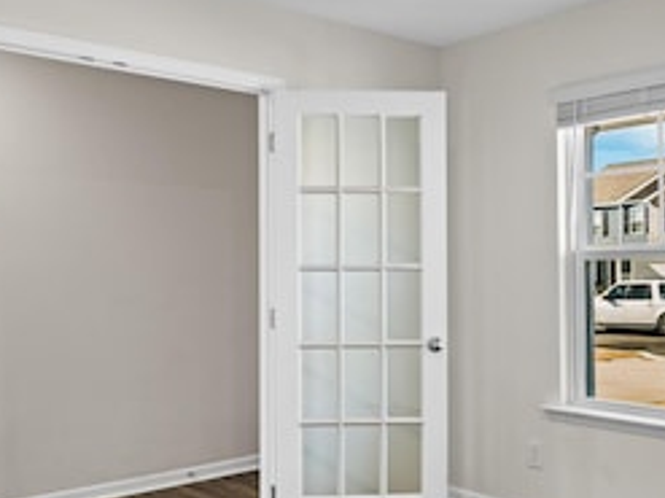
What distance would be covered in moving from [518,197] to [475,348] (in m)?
0.84

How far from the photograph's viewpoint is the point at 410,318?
3873 millimetres

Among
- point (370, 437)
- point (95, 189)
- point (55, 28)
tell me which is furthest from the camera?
point (95, 189)

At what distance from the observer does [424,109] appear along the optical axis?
151 inches

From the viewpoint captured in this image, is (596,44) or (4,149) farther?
(4,149)

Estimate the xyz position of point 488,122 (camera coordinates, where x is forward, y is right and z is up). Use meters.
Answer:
(4.25, 0.82, 0.65)

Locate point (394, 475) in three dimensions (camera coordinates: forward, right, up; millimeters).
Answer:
(3805, 298, -1069)

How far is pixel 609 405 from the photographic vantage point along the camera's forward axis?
3748 mm

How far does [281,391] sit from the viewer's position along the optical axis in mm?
3765

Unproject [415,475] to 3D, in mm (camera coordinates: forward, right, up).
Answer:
(3794, 399, -1068)

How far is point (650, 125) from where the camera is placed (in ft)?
11.9

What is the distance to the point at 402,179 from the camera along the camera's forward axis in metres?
3.90

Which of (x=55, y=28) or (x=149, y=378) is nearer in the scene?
(x=55, y=28)

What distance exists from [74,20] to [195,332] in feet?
7.52

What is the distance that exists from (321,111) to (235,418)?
2271 mm

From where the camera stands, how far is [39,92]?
4554 mm

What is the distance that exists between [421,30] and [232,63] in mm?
1087

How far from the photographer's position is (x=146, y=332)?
16.1ft

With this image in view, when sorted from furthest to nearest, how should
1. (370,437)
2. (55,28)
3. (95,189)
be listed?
(95,189)
(370,437)
(55,28)

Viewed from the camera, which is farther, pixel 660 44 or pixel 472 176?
pixel 472 176

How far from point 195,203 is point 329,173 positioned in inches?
59.4

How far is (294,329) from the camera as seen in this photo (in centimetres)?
377

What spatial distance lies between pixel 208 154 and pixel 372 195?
5.43 ft
